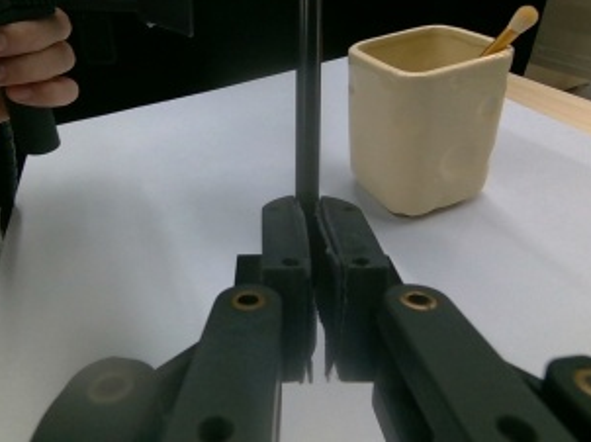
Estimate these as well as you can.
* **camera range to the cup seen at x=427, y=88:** 9.6 inches
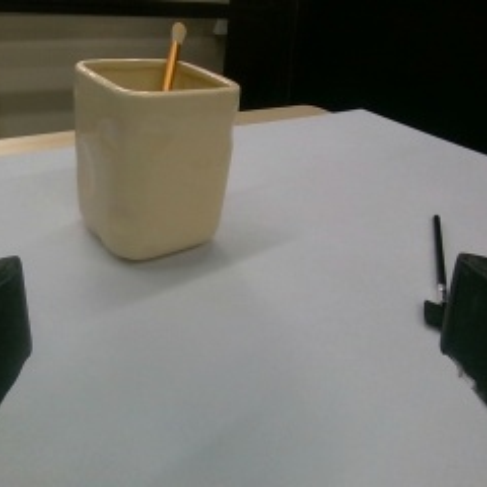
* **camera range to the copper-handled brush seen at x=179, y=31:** 11.6 inches
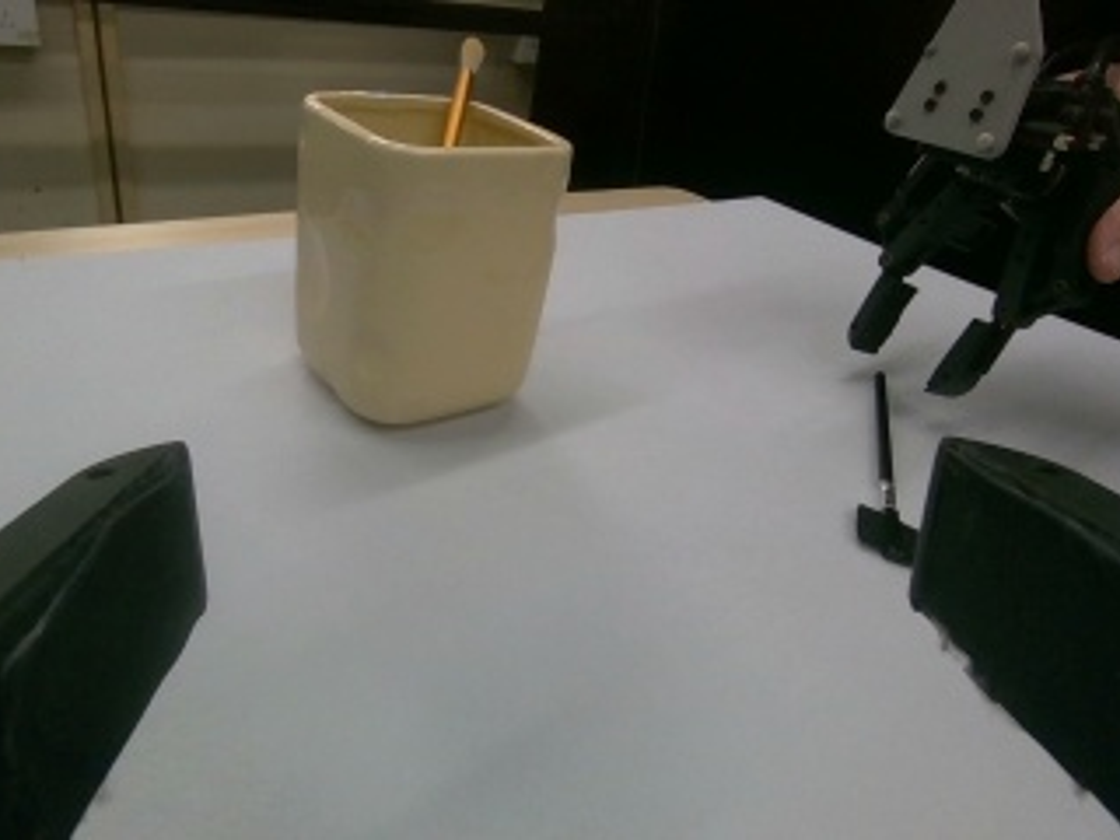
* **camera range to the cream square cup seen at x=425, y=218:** 9.7 inches
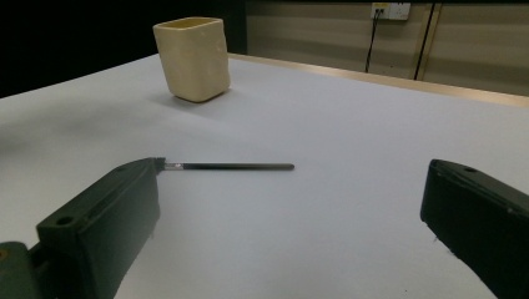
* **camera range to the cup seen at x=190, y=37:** 14.2 inches
